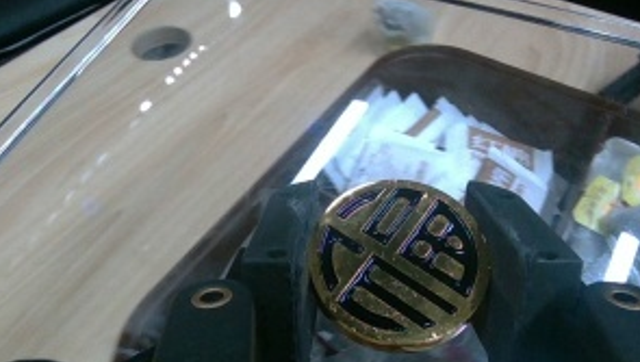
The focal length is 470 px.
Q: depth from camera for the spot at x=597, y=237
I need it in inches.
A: approx. 9 in
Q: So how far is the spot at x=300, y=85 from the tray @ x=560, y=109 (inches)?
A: approx. 7 in
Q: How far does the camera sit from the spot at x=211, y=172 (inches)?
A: approx. 12 in
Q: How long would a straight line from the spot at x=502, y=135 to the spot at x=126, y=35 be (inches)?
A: approx. 12 in
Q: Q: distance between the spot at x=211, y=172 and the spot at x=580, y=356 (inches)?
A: approx. 10 in
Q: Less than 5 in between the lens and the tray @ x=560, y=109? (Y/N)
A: N
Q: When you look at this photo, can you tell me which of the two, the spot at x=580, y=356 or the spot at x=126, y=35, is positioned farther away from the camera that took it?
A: the spot at x=126, y=35
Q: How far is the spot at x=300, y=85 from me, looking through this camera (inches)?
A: approx. 14 in
